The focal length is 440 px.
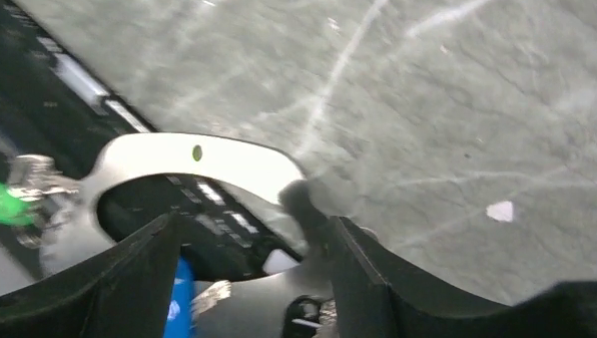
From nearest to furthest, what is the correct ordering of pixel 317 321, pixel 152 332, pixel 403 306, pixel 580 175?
pixel 403 306 → pixel 152 332 → pixel 580 175 → pixel 317 321

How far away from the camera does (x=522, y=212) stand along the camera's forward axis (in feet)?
0.58

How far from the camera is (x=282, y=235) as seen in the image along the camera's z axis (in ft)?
0.67

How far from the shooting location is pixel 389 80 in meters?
0.18

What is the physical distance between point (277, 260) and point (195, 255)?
4.3 centimetres

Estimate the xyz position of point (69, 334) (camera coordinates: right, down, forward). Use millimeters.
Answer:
(-35, 25, 64)

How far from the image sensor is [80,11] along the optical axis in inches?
8.47

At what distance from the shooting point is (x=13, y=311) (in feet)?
0.21

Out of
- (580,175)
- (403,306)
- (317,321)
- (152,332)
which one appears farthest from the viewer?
(317,321)

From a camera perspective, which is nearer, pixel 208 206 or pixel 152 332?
pixel 152 332

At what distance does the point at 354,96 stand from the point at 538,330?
0.511ft

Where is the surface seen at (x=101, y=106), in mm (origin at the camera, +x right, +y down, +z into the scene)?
(-102, -32, 218)

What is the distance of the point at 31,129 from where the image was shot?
0.751ft

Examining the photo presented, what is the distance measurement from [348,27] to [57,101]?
0.513 feet

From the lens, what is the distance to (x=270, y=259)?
0.21 meters

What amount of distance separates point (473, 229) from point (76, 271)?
0.15 m

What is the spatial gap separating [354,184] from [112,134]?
12.5cm

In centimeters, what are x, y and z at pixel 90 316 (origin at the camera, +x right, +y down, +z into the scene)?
(-3.5, 2.5, 7.1)

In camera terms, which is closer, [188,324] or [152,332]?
[152,332]

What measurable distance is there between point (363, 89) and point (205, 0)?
0.08m

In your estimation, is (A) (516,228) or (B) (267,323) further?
(B) (267,323)

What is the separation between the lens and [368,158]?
190 millimetres

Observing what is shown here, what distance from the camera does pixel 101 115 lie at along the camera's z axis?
219 mm
